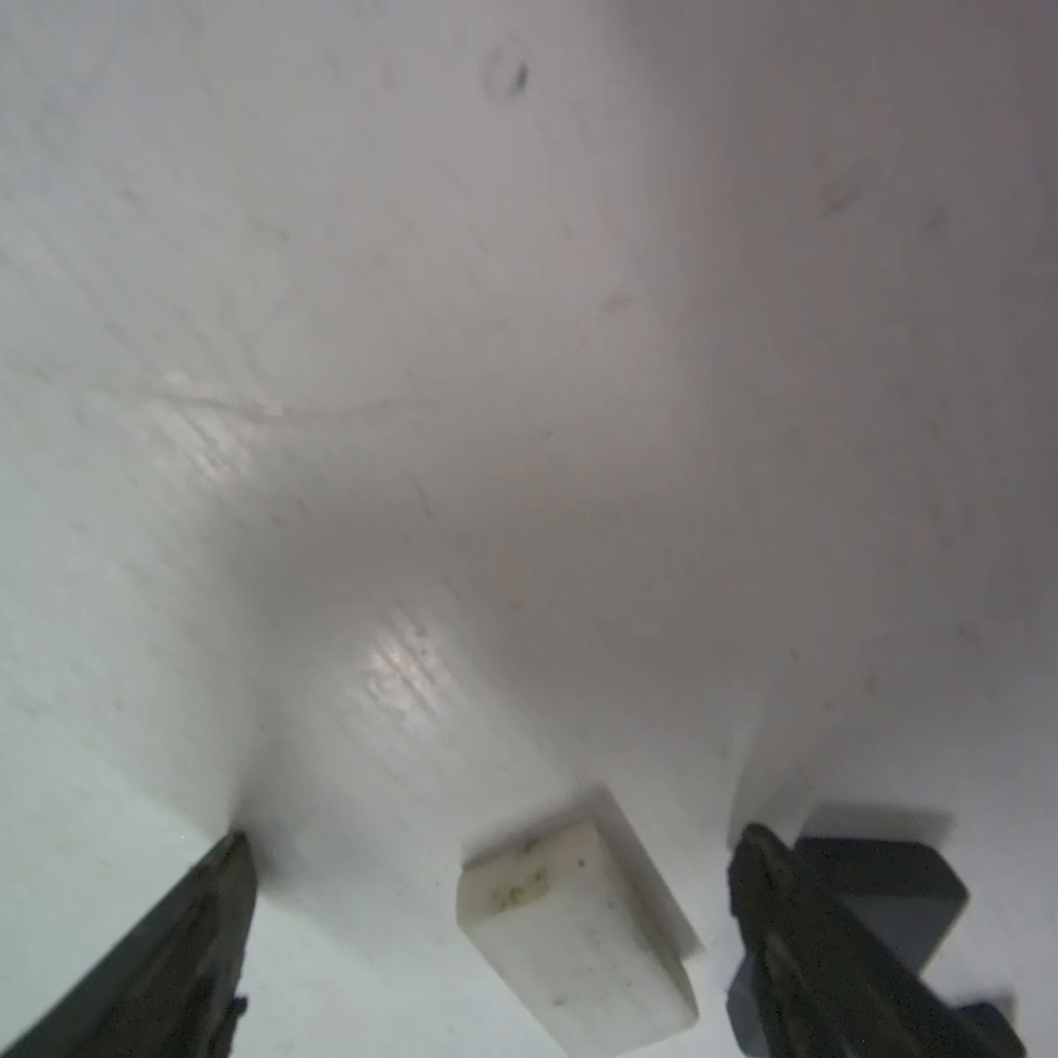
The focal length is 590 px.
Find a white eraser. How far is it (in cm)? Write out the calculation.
Position in the image: (575, 934)
Edge pixels: (511, 988), (643, 906)
Span in pixels = √((643 − 511)² + (988 − 906)²) = 155 px
Actual span ≈ 2.5 cm
Distance from the camera = focal length × actual span / span in pixels = 590 × 2.5 / 155 = 9.5 cm
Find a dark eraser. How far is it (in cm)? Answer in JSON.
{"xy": [888, 890], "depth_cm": 9.3}
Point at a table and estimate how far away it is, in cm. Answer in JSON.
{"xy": [115, 368], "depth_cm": 6.2}
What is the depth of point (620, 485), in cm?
7.1
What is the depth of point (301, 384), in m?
0.06
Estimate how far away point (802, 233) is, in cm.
6.0
